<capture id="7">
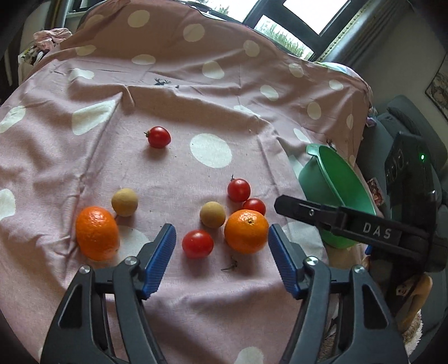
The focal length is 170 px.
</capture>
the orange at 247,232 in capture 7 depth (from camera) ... 0.150 m
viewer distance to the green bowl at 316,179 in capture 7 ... 0.226 m
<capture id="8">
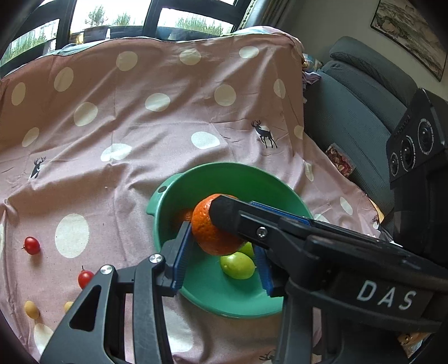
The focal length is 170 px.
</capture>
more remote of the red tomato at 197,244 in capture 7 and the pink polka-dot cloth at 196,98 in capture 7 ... the pink polka-dot cloth
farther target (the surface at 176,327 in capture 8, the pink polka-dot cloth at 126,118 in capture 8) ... the pink polka-dot cloth at 126,118 in capture 8
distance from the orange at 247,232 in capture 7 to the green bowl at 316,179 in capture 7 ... 0.147 m
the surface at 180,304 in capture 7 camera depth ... 0.094 m
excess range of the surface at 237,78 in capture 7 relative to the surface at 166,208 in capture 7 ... 0.258 m
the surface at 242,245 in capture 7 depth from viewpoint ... 0.151 m
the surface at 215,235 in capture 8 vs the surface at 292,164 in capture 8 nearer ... the surface at 215,235 in capture 8
